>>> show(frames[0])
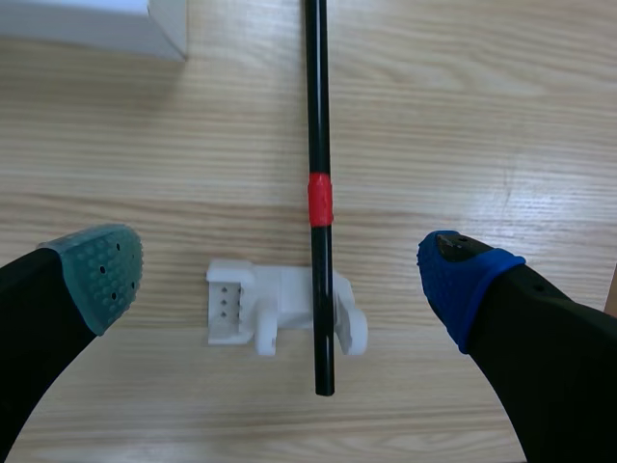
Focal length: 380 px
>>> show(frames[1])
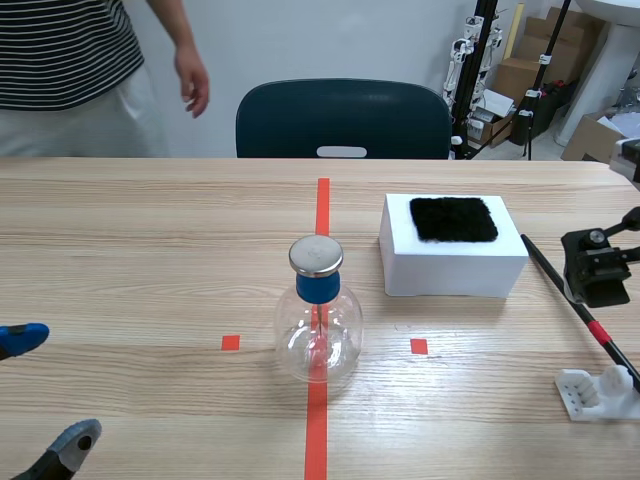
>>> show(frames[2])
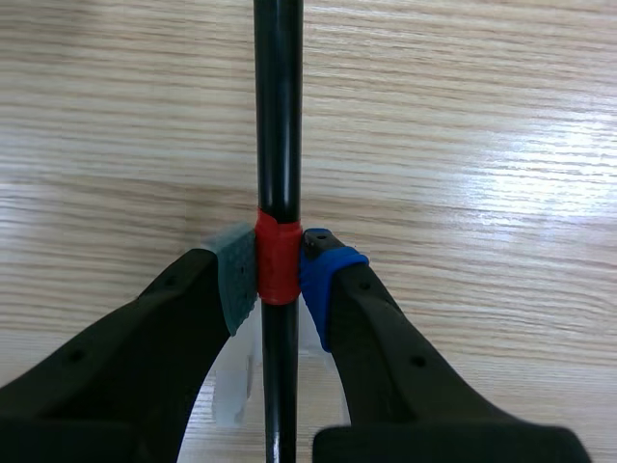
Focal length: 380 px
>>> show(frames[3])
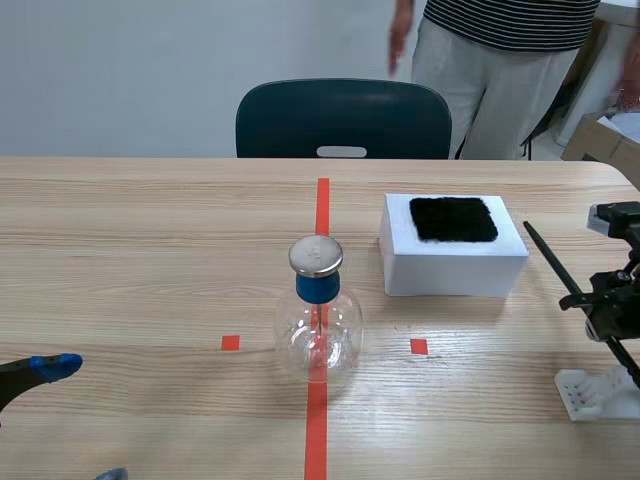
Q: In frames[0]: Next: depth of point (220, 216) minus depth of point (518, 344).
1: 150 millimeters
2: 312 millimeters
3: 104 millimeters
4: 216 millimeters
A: 1
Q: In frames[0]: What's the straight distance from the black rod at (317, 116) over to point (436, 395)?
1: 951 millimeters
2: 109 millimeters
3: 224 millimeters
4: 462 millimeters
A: 3
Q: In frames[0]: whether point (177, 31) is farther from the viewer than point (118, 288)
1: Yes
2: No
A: 1
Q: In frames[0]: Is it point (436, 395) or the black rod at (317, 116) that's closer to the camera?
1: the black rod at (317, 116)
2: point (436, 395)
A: 1
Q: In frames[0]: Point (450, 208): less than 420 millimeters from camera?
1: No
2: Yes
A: 2
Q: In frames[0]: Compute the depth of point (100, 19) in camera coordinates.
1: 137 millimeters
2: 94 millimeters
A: 1
